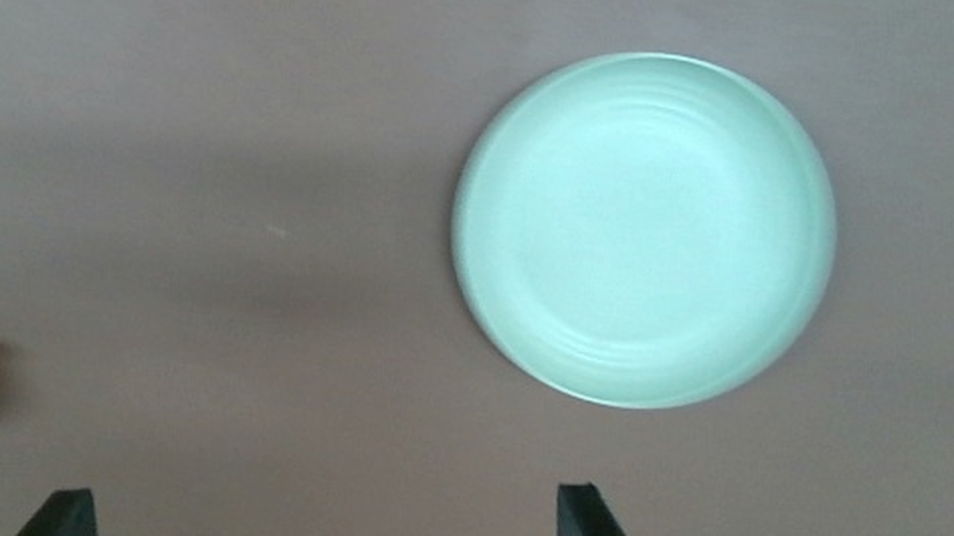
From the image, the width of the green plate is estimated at 23.5 centimetres.
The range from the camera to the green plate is 50.6 centimetres.
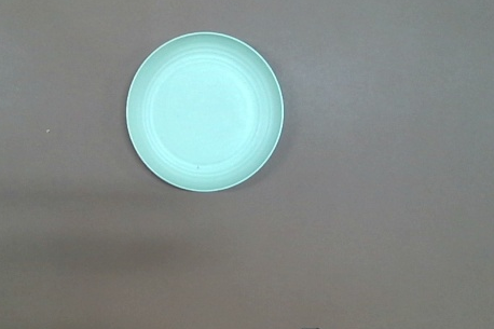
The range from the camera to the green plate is 61.3 centimetres.
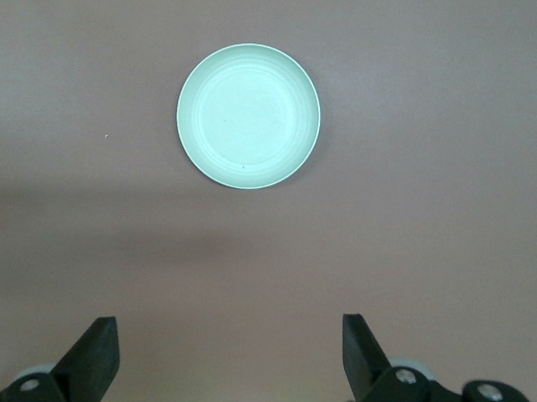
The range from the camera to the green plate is 61.4 centimetres.
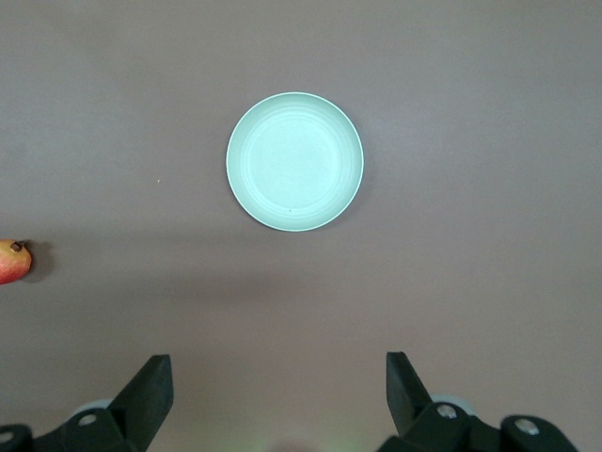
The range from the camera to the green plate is 61.2 centimetres.
